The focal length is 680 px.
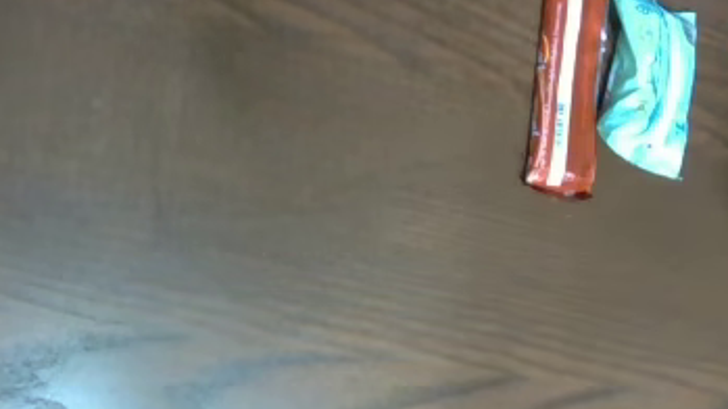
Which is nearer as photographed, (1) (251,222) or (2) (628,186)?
(1) (251,222)

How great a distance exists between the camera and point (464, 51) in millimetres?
437

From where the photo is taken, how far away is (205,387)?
39.0 centimetres

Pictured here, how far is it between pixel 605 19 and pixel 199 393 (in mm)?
351

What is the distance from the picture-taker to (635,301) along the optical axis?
46.8 cm

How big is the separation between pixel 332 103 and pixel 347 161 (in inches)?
1.42

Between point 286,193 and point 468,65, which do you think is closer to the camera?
point 286,193

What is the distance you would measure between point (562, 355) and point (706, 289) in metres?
0.129

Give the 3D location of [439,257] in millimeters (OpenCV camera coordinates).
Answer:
(48, 34, 429)

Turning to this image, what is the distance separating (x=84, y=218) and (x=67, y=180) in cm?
2.2

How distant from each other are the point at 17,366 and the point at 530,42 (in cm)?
36.3

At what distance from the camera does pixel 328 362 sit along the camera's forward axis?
409mm

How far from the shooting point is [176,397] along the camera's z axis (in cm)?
38.6

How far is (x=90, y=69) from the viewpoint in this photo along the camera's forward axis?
37.8 cm

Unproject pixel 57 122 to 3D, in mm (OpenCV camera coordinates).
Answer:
(-164, -44, 373)

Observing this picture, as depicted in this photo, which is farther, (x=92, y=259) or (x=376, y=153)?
(x=376, y=153)

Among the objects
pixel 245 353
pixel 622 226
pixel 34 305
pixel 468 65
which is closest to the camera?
pixel 34 305

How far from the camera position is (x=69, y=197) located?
0.374m

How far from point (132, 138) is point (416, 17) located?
0.186 metres

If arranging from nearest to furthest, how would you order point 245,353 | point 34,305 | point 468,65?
1. point 34,305
2. point 245,353
3. point 468,65

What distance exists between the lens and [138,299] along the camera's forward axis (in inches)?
15.04

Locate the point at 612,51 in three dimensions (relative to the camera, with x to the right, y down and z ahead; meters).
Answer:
(0.170, -0.105, 0.458)

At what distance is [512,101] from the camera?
1.461ft
